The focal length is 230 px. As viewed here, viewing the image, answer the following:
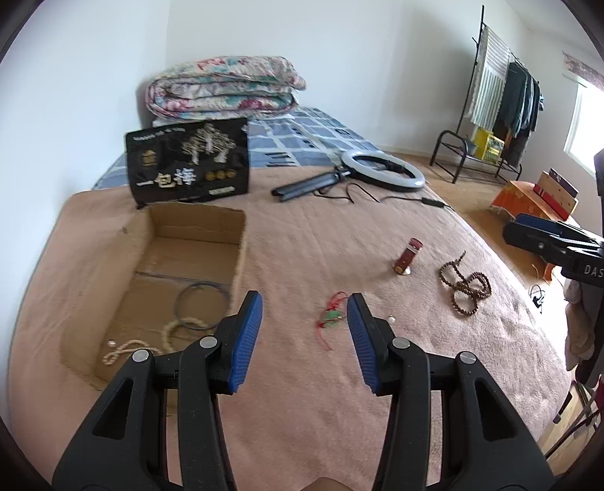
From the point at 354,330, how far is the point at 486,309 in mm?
348

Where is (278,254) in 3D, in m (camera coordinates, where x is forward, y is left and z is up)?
(0.337, 0.034, -0.013)

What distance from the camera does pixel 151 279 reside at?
0.264m

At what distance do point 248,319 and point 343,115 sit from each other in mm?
1779

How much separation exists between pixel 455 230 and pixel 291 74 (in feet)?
2.990

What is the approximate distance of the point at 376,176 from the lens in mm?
532

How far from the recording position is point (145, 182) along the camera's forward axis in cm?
33.7

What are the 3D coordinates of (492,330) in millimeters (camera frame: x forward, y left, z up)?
(258, -296, -136)

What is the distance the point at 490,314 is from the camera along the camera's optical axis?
282 millimetres

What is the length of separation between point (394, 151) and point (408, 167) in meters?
1.431

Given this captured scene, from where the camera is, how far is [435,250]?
15.24 inches

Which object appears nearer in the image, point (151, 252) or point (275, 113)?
point (151, 252)

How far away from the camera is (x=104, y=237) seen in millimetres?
304

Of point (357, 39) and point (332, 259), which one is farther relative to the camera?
point (357, 39)

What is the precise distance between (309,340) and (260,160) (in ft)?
1.678

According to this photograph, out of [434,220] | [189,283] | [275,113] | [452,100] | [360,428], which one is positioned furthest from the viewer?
[452,100]

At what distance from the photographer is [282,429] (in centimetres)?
16.8

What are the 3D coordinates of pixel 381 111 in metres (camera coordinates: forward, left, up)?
(1.563, -0.631, 1.056)

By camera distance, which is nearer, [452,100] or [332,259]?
[332,259]

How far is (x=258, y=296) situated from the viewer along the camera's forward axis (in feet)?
0.366

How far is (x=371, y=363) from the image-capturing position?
74 mm

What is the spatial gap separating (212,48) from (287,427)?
5.430 ft

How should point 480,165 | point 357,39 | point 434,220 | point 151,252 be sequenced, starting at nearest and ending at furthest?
point 151,252, point 434,220, point 357,39, point 480,165
